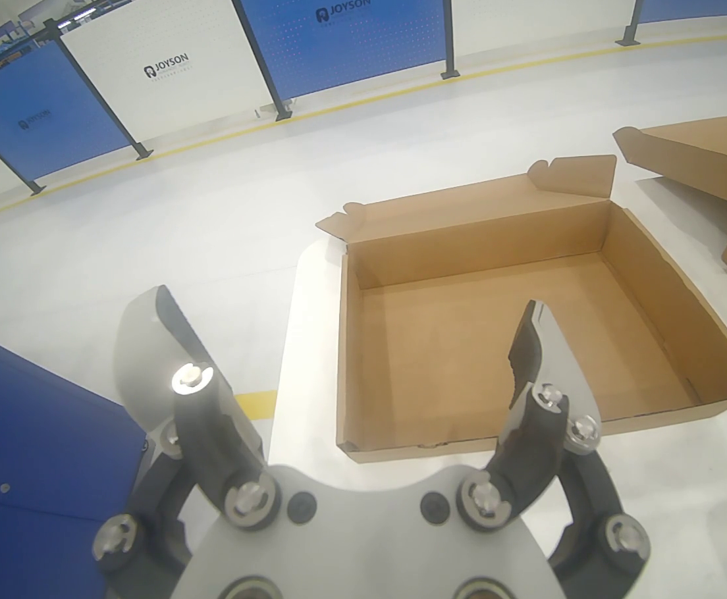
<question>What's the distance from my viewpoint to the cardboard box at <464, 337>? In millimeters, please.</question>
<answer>346 mm from the camera.</answer>
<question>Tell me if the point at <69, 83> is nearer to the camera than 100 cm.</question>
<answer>No.</answer>
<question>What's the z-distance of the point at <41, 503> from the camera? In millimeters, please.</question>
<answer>Close to 753 mm.</answer>
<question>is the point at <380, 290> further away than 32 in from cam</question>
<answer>No.</answer>
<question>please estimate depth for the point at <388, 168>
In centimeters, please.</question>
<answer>Its depth is about 191.8 cm.</answer>
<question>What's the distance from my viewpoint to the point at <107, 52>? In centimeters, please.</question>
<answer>About 235.5 cm.</answer>
